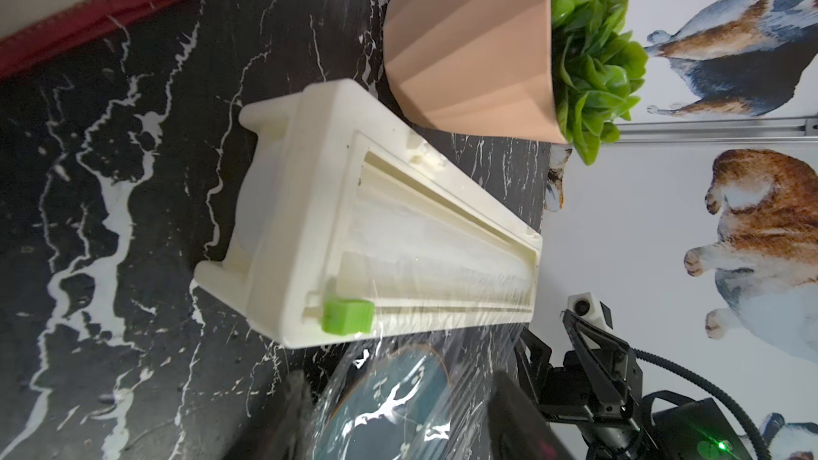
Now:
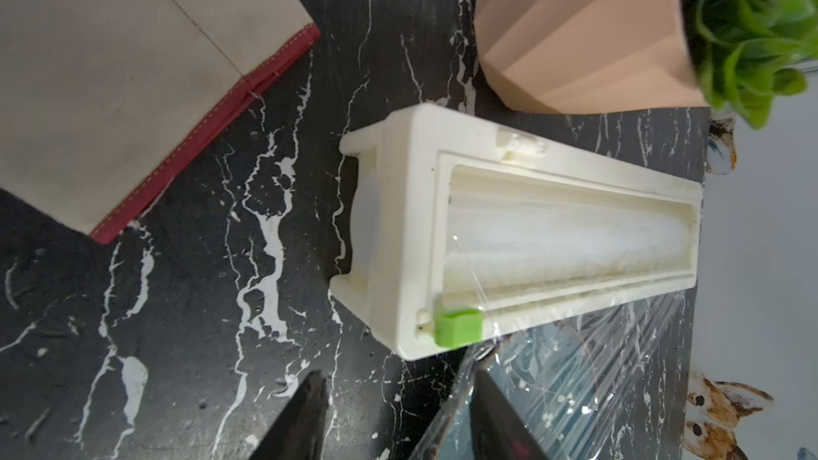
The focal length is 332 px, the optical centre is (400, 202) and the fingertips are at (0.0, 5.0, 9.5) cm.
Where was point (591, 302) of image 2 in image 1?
[460, 318]
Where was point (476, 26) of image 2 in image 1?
[385, 33]
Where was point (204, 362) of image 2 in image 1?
out of view
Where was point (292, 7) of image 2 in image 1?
out of view
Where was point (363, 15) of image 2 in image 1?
out of view
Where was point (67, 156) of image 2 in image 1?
out of view
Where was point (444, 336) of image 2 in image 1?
[334, 322]
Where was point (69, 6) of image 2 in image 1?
out of view
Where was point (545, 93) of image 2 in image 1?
[436, 110]
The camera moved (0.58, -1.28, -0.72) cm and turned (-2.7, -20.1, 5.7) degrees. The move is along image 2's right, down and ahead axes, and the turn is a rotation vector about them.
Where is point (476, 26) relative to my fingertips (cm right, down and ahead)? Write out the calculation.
In image 1: (385, 33)
Lens distortion: small
Corrected for the turn = (385, 33) rotated by (2.7, 20.1, -5.7) degrees = (487, 2)
Parallax in y = 2 - 26 = -24 px
Pixels from centre = 2 - 202 = -200 px
Depth = (focal length * move down - pixels from centre * move ahead) / parallax = (332 * (-1.28) - (-200) * (-0.72)) / (-24) = (-424.96 - 144) / (-24) = -568.96 / (-24) = 23.7 cm
Right of the camera ~ 5.5 cm
Down from the camera ~ -11.7 cm
From the fingertips = (right, down, depth) - fingertips = (5.5, -11.7, 23.7) - (0.0, 5.0, 9.5) = (5.5, -16.7, 14.2) cm
Between the fingers? no
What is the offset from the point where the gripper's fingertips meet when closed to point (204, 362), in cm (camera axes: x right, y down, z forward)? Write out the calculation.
In image 1: out of view, so can't triangulate
Depth ~ 15.3 cm
Right of the camera ~ -9.1 cm
Down from the camera ~ 6.9 cm
From the fingertips = (right, down, depth) - fingertips = (-9.1, 6.9, 15.3) - (0.0, 5.0, 9.5) = (-9.1, 1.9, 5.8) cm
Between the fingers? no
